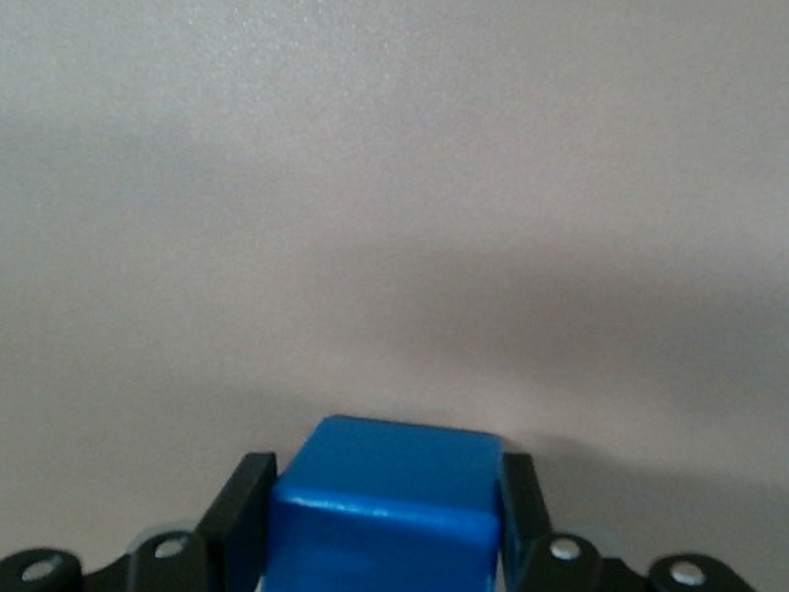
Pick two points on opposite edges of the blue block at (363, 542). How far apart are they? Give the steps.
Real span ≈ 4.6 cm
Endpoints: (270, 535), (496, 553)
Span in the image = √((496 − 270)² + (553 − 535)²) = 227 px
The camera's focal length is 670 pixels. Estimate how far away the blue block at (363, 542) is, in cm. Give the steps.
Distance = focal length × real span ÷ span in the image = 670 × 4.6 ÷ 227 = 13.6 cm
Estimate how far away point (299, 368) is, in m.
0.187
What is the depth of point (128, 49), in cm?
18.4
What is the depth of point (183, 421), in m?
0.192
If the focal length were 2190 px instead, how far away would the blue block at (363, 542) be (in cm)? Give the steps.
Distance = focal length × real span ÷ span in the image = 2190 × 4.6 ÷ 227 = 44.4 cm
